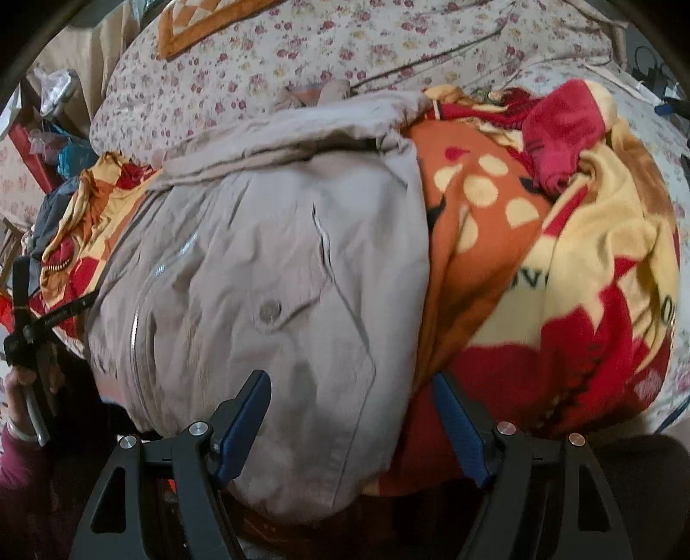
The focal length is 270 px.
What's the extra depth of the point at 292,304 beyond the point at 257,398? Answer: 6.4 centimeters
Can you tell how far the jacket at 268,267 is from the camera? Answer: 17.6 centimeters
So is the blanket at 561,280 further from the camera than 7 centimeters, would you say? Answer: Yes
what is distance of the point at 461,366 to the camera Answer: 11.8 centimeters
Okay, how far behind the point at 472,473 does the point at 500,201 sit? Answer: 11.0 centimeters
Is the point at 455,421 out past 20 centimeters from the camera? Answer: No
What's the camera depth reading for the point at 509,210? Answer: 16.8 centimeters
